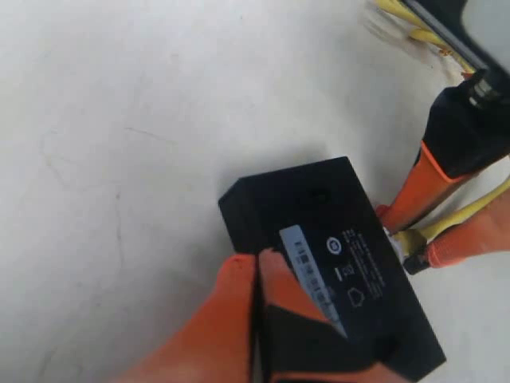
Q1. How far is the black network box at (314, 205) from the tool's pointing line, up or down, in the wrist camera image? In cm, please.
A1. up 1.2 cm

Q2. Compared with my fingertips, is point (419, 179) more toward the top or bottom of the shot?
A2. top

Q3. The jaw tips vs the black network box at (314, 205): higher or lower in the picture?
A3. lower

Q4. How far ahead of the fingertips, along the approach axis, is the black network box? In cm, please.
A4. ~2.7 cm

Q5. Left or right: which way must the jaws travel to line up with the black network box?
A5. right

